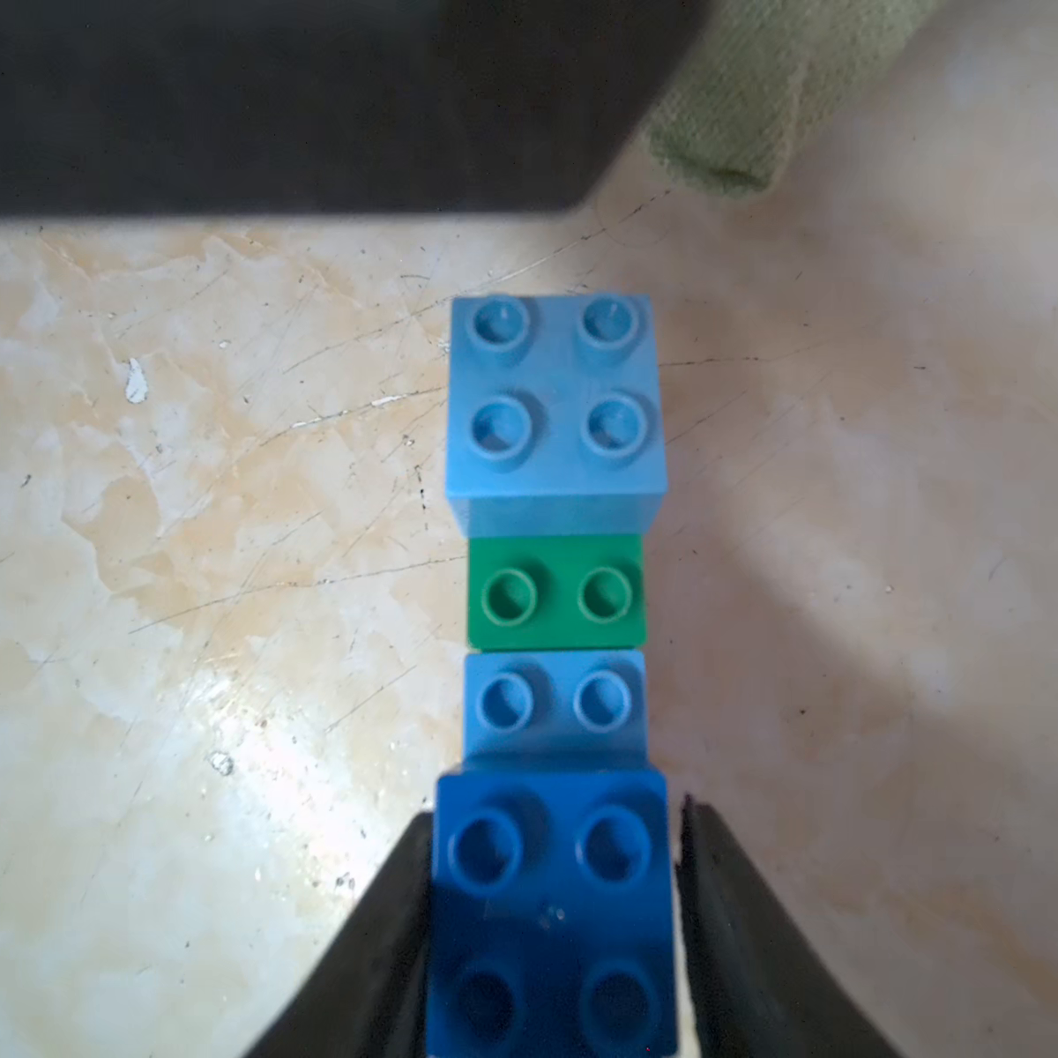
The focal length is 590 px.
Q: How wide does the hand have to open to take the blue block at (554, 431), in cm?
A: Around 3.1 cm across.
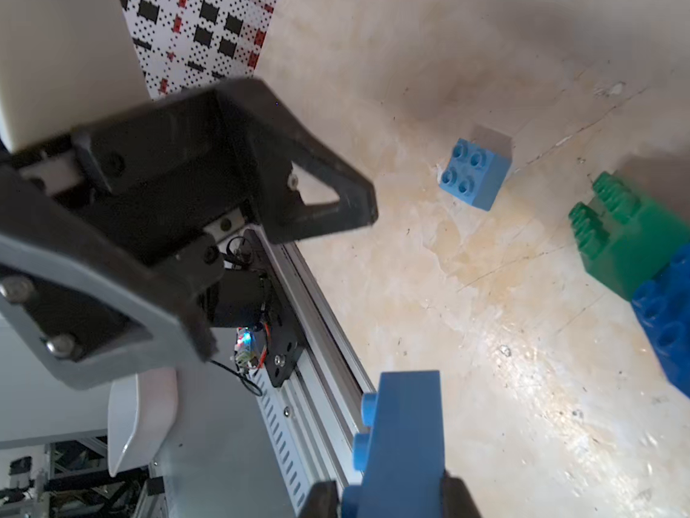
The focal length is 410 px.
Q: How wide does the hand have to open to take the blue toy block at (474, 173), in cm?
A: Around 3.6 cm across.
